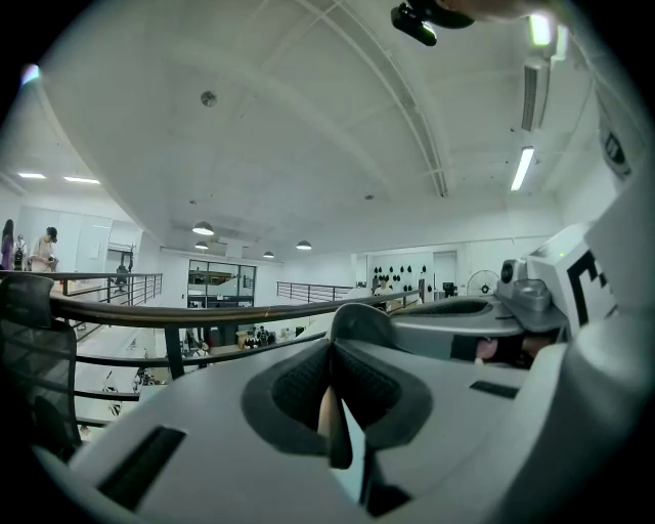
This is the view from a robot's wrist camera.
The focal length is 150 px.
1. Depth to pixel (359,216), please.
about 451 centimetres
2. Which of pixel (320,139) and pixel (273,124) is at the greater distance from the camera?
pixel (320,139)
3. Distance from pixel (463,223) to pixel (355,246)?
about 294 centimetres
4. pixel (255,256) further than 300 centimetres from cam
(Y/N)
Y
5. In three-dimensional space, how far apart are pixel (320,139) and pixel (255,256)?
about 527 centimetres
